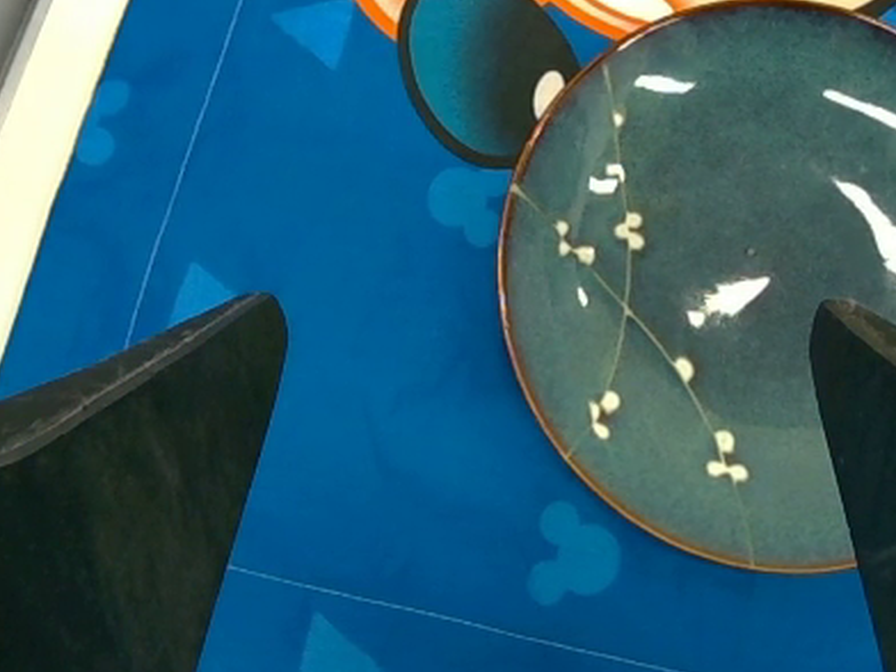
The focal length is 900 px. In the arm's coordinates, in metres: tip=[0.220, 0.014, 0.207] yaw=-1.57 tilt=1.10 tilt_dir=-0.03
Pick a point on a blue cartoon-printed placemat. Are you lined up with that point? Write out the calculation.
Blue cartoon-printed placemat: at (435, 588)
Spot straight below the gripper: (535, 366)
Error right in the image ≈ -0.035 m
Error up in the image ≈ -0.079 m
Image right, in the arm's axes = (cos(yaw), sin(yaw)) = (cos(-1.57), sin(-1.57)) = (0.001, -1.000)
Image up, in the arm's axes = (-sin(yaw), cos(yaw)) = (1.000, 0.001)
Move = error right × image right + error up × image up = -0.035 × (0.001, -1.000) + (-0.079) × (1.000, 0.001) = (-0.079, 0.035) m
Goal = tip + move = (0.220, 0.014) + (-0.079, 0.035) = (0.141, 0.049) m
Length of the move = √((-0.079)² + 0.035²) = 0.086 m
Lined up (within 0.02 m)? 0.086 ≥ 0.02, so no
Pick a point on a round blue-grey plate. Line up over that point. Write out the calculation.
Round blue-grey plate: at (760, 163)
Spot straight below the gripper: (535, 366)
Error right in the image ≈ 0.088 m
Error up in the image ≈ 0.081 m
Image right, in the arm's axes = (cos(yaw), sin(yaw)) = (cos(-1.57), sin(-1.57)) = (0.001, -1.000)
Image up, in the arm's axes = (-sin(yaw), cos(yaw)) = (1.000, 0.001)
Move = error right × image right + error up × image up = 0.088 × (0.001, -1.000) + 0.081 × (1.000, 0.001) = (0.081, -0.088) m
Goal = tip + move = (0.220, 0.014) + (0.081, -0.088) = (0.301, -0.074) m
Length of the move = √(0.081² + (-0.088)²) = 0.120 m
Lined up before moving (within 0.02 m)? 0.120 ≥ 0.02, so no
